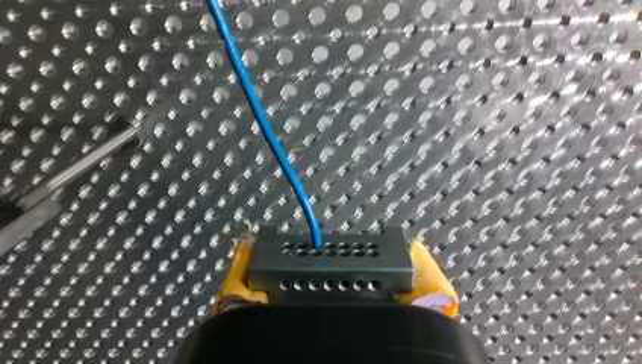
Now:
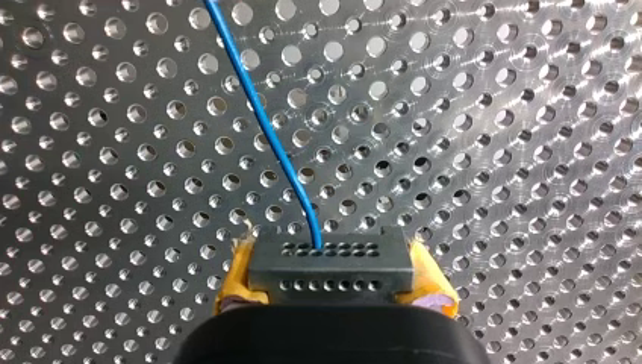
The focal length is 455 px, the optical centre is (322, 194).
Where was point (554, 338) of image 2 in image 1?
out of view
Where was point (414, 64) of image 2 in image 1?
hidden
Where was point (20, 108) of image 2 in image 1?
[23, 306]
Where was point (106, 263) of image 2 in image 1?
out of view
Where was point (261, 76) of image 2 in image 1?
[178, 299]
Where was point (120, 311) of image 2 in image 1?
out of view
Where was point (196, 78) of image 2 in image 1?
[136, 298]
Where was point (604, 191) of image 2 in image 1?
out of view
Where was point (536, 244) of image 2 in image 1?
out of view
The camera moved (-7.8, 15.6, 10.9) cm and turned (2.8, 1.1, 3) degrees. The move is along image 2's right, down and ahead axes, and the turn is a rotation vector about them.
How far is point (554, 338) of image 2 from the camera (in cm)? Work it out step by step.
Same point in image 1: out of view, so can't triangulate
Depth by eye ≈ 27.6 cm
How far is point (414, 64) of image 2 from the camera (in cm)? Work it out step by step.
Same point in image 1: hidden, so can't triangulate
Depth by eye ≈ 21.7 cm
